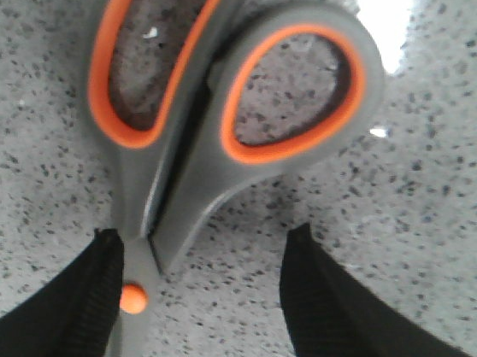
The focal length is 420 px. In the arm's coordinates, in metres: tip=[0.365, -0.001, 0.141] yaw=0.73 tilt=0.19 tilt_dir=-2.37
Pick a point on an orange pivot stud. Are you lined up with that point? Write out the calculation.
Orange pivot stud: at (133, 298)
Going straight down, the gripper lands at: (212, 227)
Gap right in the picture ≈ -0.022 m
Gap up in the picture ≈ -0.023 m
Picture right, in the arm's axes = (cos(yaw), sin(yaw)) = (cos(0.73), sin(0.73)) = (0.745, 0.667)
Picture up, in the arm's axes = (-sin(yaw), cos(yaw)) = (-0.667, 0.745)
Move = gap right × picture right + gap up × picture up = -0.022 × (0.745, 0.667) + (-0.023) × (-0.667, 0.745) = (-0.001, -0.032) m
Target = tip + move = (0.365, -0.001) + (-0.001, -0.032) = (0.364, -0.033) m
Distance to move = √((-0.001)² + (-0.032)²) = 0.032 m
Lined up (within 0.02 m)? 0.032 ≥ 0.02, so no
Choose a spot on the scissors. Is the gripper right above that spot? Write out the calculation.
Scissors: at (187, 99)
Going straight down, the gripper lands at: (212, 227)
Gap right in the picture ≈ -0.007 m
Gap up in the picture ≈ 0.043 m
Picture right, in the arm's axes = (cos(yaw), sin(yaw)) = (cos(0.73), sin(0.73)) = (0.745, 0.667)
Picture up, in the arm's axes = (-sin(yaw), cos(yaw)) = (-0.667, 0.745)
Move = gap right × picture right + gap up × picture up = -0.007 × (0.745, 0.667) + 0.043 × (-0.667, 0.745) = (-0.034, 0.027) m
Target = tip + move = (0.365, -0.001) + (-0.034, 0.027) = (0.331, 0.026) m
Distance to move = √((-0.034)² + 0.027²) = 0.043 m
Lined up (within 0.02 m)? 0.043 ≥ 0.02, so no
